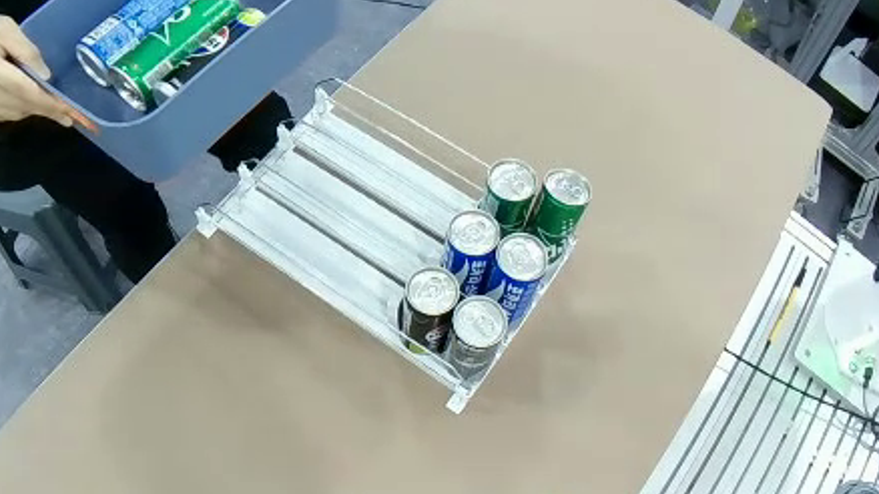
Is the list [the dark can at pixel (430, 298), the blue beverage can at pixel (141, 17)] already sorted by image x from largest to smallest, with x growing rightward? yes
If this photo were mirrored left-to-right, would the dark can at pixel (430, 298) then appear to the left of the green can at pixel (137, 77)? yes
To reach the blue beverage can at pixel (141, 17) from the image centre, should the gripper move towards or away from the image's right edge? away from
